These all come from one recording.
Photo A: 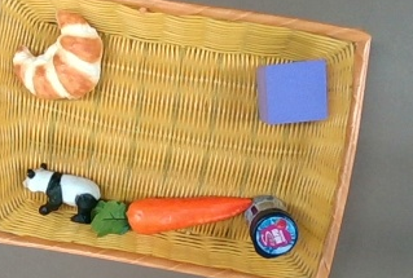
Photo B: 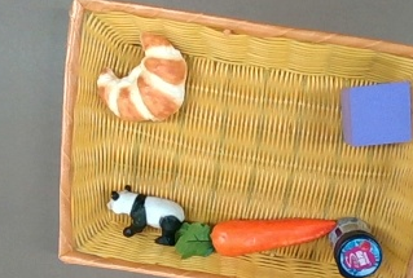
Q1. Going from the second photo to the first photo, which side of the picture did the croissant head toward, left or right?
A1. Left

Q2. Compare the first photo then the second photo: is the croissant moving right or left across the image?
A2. Right

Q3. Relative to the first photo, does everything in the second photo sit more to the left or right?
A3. Right

